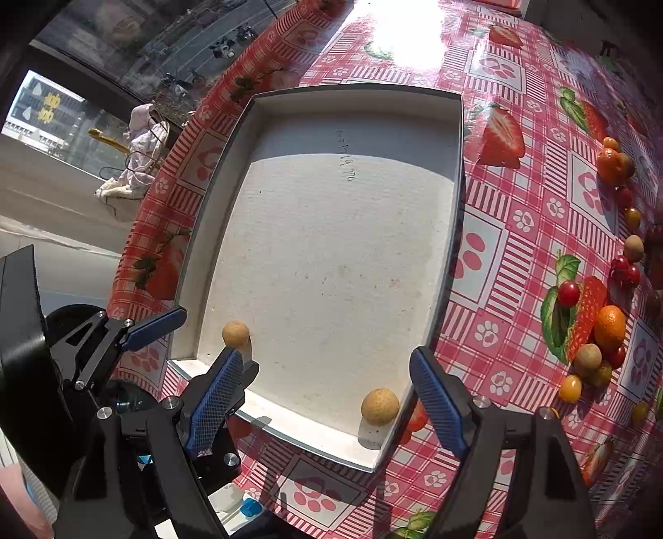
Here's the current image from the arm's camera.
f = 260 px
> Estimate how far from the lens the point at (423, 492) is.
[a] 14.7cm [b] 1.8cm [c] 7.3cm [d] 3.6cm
[a]
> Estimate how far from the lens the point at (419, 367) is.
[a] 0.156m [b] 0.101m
[b]
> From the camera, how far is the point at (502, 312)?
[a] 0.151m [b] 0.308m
[a]
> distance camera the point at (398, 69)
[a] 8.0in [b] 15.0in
[a]
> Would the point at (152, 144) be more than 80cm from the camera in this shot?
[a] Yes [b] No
[b]
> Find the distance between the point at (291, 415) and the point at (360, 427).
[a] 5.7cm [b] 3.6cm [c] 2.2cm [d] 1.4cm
[a]
